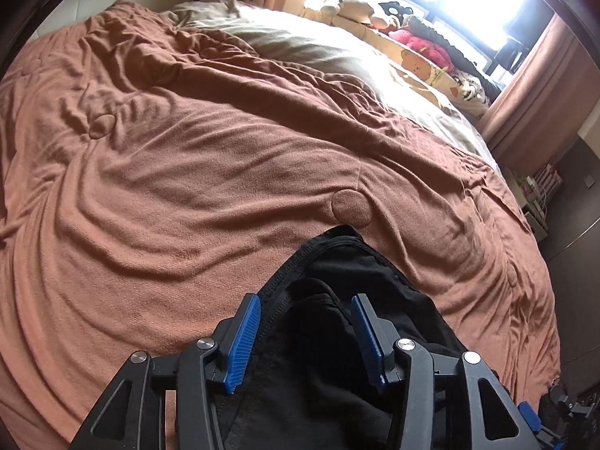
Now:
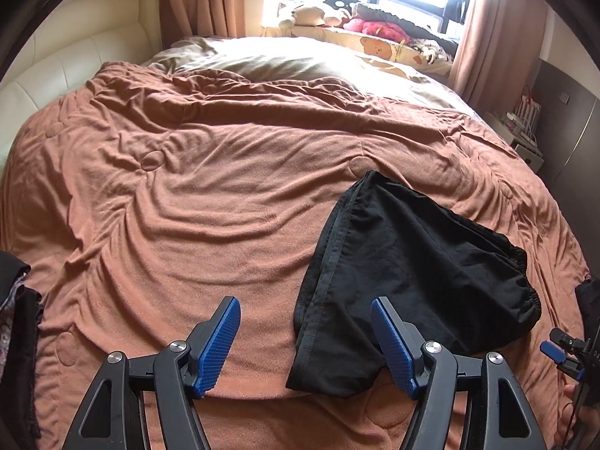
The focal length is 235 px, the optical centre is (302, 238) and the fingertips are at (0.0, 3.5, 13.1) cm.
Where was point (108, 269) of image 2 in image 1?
[14, 260]
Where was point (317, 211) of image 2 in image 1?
[260, 260]
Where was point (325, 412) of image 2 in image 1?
out of view
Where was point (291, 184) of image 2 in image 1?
[239, 207]
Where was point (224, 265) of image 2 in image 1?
[114, 307]
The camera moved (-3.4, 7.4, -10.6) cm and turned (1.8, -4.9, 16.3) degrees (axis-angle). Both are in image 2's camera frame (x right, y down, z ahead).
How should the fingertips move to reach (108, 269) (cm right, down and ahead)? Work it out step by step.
Match in image 1: (14, 260)
Lens distortion: too large to triangulate
Depth by eye ≈ 22.6 cm
Right of the camera ≈ -25.2 cm
Down from the camera ≈ 4.0 cm
From the fingertips = (right, down, depth) - fingertips = (-25.2, 4.0, 22.6) - (0.0, 3.5, 13.1) = (-25.2, 0.5, 9.5) cm
Between the fingers? no
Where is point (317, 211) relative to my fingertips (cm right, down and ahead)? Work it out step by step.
Match in image 1: (260, 260)
Lens distortion: small
With the camera's turn undone = (260, 260) rotated by (-1.8, 4.9, -16.3) degrees = (289, 275)
Shift in y = 275 - 211 = 64 px
Pixels from centre = 275 - 238 = 37 px
Depth = (focal length * move down - pixels from centre * move ahead) / shift = (235 * 7.4 - 37 * (-10.6)) / 64 = (1739 - (-392.2)) / 64 = 2131.2 / 64 = 33.3 cm
Right of the camera = (x - centre x) * depth / focal length = (317 - 302) * 33.3 / 235 = 2.1 cm
Down from the camera = (y - centre y) * depth / focal length = (211 - 238) * 33.3 / 235 = -3.8 cm
From the fingertips = (right, down, depth) - fingertips = (2.1, -3.8, 33.3) - (0.0, 3.5, 13.1) = (2.1, -7.3, 20.2) cm
Between the fingers? no
